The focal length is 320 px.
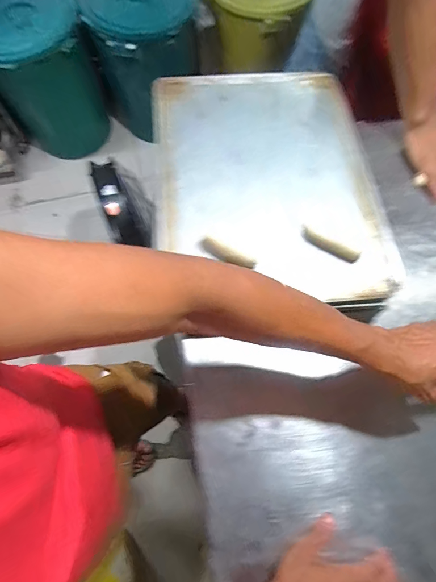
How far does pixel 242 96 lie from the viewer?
1.949 feet

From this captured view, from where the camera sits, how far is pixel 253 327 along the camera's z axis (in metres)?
0.30

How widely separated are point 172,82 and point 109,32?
80.2 cm

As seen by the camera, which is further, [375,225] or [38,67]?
[38,67]

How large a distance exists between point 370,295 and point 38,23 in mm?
1450

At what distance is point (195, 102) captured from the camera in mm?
590

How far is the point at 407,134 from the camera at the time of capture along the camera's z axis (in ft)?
2.02

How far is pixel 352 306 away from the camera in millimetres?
479

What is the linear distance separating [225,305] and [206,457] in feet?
0.97

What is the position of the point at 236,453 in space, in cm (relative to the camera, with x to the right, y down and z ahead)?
(2.7, 23.7, 47.4)

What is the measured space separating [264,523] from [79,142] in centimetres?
171.0

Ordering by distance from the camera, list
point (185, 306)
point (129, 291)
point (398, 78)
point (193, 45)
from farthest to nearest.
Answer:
point (193, 45) > point (398, 78) > point (185, 306) > point (129, 291)

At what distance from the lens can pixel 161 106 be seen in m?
0.59

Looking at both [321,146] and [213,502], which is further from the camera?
[321,146]

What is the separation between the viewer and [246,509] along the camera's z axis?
1.468 feet

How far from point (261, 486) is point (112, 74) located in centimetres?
147.5

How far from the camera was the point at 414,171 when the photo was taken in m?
0.63

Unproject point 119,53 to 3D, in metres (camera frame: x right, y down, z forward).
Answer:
(-0.364, -0.878, 1.197)

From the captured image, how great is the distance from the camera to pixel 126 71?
1.28 meters

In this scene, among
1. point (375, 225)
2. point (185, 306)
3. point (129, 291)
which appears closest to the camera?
point (129, 291)

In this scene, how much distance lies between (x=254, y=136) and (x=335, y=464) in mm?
545

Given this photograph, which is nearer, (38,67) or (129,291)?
(129,291)

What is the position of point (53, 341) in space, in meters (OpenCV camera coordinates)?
(-0.094, 0.029, 0.184)
